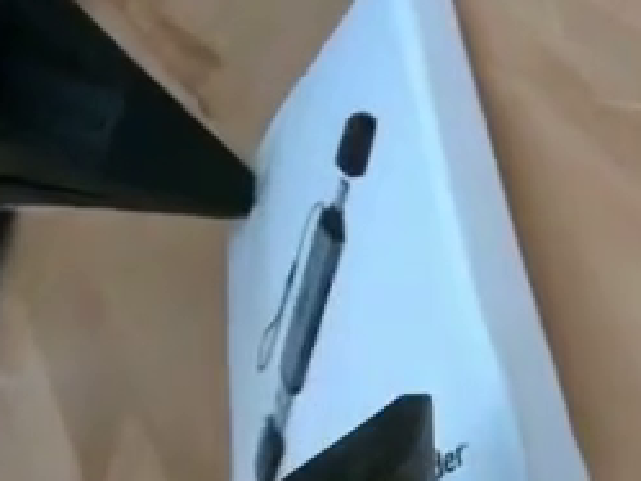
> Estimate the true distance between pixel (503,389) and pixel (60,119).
123 mm.
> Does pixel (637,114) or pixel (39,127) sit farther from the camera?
Pixel (39,127).
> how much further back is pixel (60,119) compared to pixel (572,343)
78 mm.
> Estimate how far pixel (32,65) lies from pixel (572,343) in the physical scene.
133 mm.
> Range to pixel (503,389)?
114 mm.
